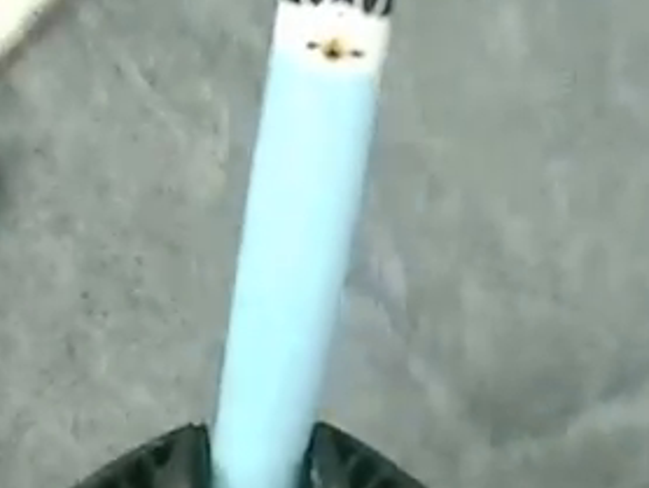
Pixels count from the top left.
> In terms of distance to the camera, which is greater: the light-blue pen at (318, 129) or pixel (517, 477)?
pixel (517, 477)
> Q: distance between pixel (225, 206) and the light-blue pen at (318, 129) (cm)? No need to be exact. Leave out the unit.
15
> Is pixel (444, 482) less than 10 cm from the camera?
no
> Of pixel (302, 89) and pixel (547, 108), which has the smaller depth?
pixel (302, 89)
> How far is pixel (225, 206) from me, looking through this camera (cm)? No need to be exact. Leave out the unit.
26
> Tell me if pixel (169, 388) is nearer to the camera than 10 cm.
no
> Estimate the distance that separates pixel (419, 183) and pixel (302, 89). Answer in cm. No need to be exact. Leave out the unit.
17
